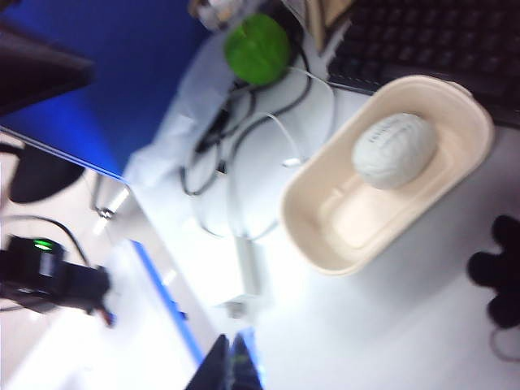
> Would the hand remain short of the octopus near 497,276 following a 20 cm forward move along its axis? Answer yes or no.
no
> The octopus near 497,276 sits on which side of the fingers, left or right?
Going by the photo, right.
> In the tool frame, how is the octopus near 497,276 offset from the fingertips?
Go 15.0 cm right, 8.1 cm down and 10.9 cm forward.
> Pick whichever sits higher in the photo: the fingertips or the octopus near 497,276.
In the photo, the octopus near 497,276 appears higher than the fingertips.
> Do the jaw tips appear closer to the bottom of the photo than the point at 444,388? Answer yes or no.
No.
